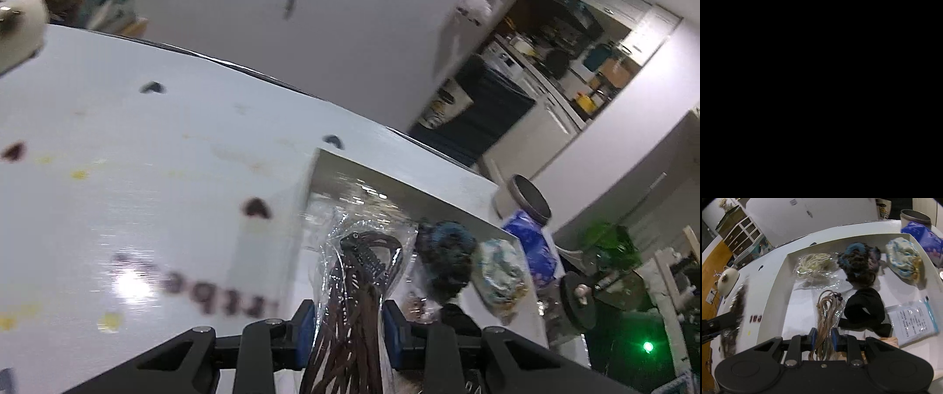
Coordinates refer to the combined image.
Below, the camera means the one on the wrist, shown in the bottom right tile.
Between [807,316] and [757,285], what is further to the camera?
[757,285]

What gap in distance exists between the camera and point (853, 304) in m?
0.15

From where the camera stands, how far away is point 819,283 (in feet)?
0.79

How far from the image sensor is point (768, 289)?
31.8 centimetres

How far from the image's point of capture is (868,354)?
7.2 centimetres

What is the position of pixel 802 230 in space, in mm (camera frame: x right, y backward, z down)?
(-216, -922, -710)

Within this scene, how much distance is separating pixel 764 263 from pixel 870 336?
496 mm

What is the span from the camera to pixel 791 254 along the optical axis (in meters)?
0.27

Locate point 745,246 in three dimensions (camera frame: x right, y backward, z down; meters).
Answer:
(-0.782, -0.798, -0.553)

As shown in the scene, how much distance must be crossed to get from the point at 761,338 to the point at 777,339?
134 millimetres

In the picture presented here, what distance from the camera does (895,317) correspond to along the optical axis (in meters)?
0.15

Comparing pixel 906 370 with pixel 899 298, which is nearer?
pixel 906 370

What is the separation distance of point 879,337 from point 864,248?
15.2 cm

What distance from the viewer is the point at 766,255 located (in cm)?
47.5

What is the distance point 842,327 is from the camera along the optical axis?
17.0 centimetres

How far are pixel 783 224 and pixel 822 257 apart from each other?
99.2 centimetres

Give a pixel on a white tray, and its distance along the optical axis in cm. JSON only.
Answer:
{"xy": [772, 294], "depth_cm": 22.5}

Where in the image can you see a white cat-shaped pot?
(727, 280)

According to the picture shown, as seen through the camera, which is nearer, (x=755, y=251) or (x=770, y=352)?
(x=770, y=352)

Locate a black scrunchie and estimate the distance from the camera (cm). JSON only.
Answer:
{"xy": [864, 309], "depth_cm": 15.6}

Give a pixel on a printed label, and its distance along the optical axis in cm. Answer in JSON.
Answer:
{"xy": [913, 321], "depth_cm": 13.2}
